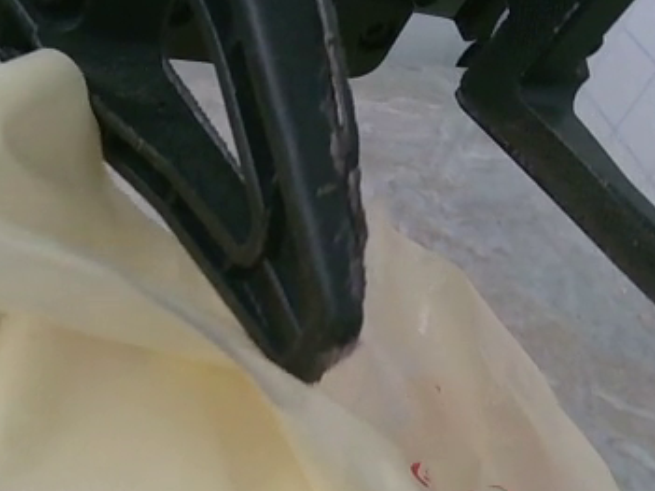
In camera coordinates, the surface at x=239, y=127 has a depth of 3.0 in.
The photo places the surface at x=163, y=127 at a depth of 3.9 in.
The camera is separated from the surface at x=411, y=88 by 31.1 in.
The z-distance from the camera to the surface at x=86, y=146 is 3.8 in.
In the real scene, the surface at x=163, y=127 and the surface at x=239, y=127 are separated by 1.0 in, point to point.
